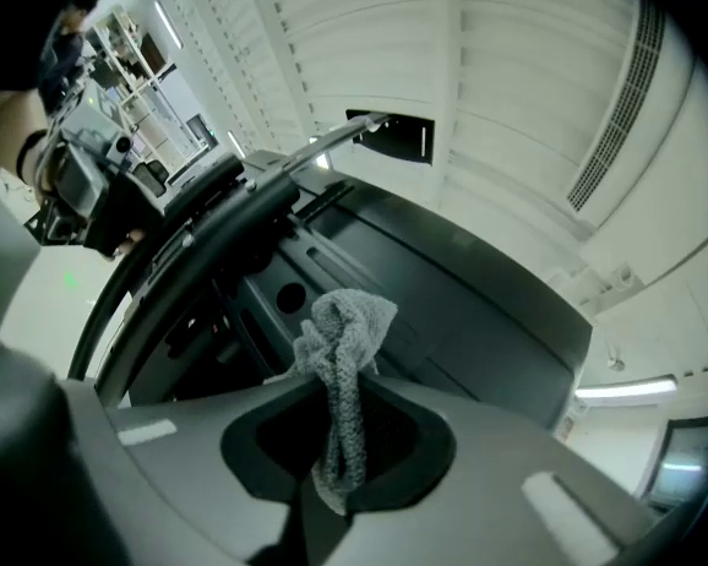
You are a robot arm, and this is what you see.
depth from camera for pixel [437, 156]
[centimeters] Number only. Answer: 119.2
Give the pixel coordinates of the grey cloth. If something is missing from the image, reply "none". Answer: [342, 333]
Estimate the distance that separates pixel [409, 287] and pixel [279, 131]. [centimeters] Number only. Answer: 372.4
